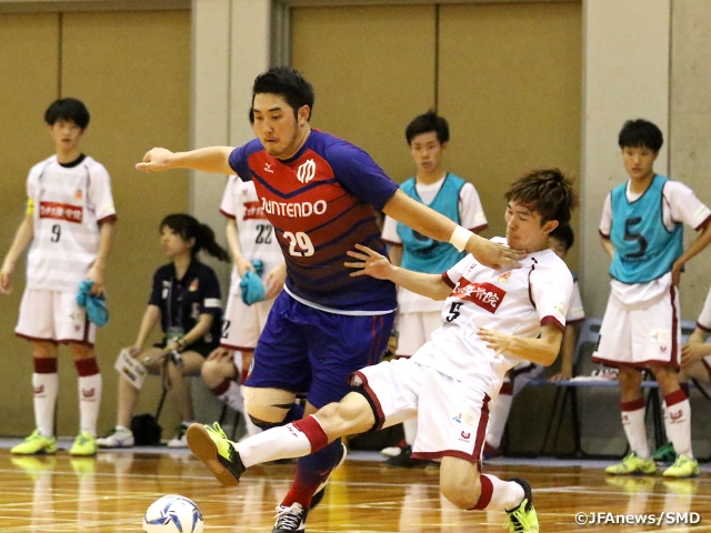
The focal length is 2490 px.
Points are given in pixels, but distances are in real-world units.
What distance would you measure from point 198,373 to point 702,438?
4223mm

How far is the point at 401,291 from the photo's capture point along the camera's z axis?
1856cm

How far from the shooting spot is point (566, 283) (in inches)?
380

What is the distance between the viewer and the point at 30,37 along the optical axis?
907 inches

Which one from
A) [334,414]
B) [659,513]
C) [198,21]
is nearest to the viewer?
[334,414]

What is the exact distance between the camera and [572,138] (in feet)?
66.9

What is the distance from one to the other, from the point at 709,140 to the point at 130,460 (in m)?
5.10

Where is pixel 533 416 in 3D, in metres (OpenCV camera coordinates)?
(1.43, 1.21, 20.03)

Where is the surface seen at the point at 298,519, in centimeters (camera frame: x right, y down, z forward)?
(-23, 101, 994)

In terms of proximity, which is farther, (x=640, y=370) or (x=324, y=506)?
(x=640, y=370)

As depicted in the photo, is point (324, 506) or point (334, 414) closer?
point (334, 414)

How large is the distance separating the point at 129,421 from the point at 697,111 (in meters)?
5.29

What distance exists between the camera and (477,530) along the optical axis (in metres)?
10.6

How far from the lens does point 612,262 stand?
58.0 feet

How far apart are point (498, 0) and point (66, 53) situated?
14.4 feet

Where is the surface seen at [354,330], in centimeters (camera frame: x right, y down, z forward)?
(0, 26, 1003)

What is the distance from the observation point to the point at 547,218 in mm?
9930

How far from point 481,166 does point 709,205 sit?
2.42 meters

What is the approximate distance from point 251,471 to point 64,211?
3282 mm

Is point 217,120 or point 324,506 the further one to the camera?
point 217,120

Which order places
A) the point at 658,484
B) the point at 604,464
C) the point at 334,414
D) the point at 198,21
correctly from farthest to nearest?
the point at 198,21 > the point at 604,464 > the point at 658,484 > the point at 334,414

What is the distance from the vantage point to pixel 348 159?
9680 mm

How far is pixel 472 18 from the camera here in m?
21.0
